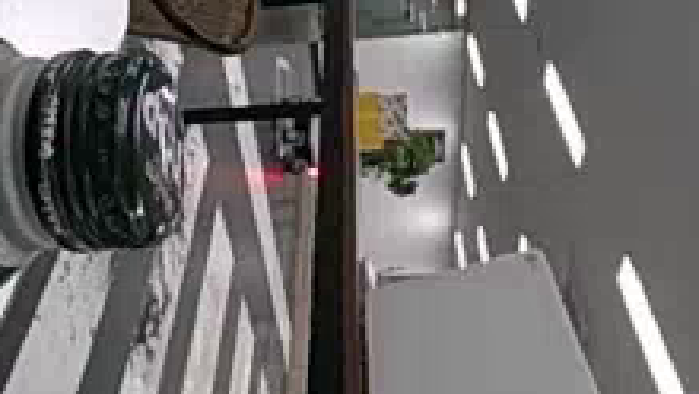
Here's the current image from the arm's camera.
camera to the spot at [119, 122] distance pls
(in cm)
Approx. 11.4 cm.
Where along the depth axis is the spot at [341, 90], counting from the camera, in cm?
Approx. 118.7 cm.
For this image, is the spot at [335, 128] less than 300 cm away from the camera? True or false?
True.
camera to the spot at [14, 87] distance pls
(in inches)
Approx. 4.6 in.
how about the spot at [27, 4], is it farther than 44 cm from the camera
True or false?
False.
